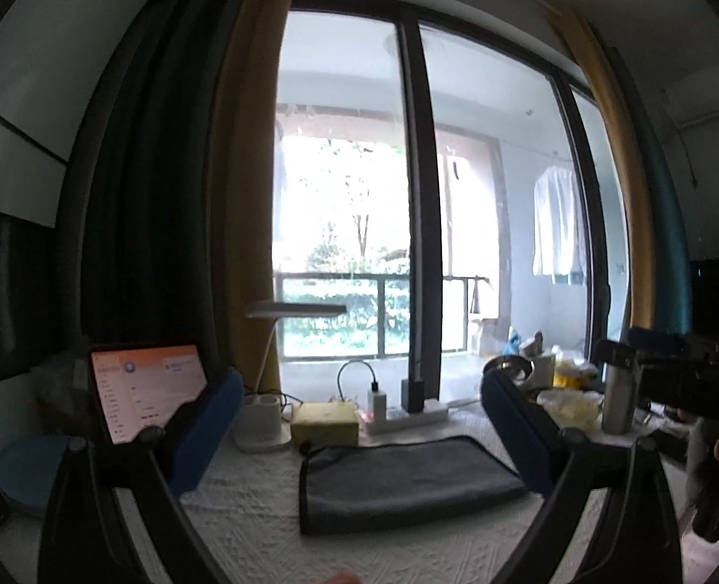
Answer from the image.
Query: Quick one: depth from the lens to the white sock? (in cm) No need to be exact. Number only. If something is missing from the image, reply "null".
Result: null
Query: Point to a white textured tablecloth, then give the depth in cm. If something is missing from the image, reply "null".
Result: (x=243, y=524), 25 centimetres
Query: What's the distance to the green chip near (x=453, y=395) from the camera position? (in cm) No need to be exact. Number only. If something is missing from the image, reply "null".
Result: null
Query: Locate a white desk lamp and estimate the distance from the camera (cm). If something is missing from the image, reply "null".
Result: (x=263, y=427), 48 centimetres
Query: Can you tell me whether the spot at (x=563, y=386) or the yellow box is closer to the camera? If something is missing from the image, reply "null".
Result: yellow box
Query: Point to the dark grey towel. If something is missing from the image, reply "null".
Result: (x=404, y=481)
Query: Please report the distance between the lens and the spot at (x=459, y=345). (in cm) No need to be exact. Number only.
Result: 86
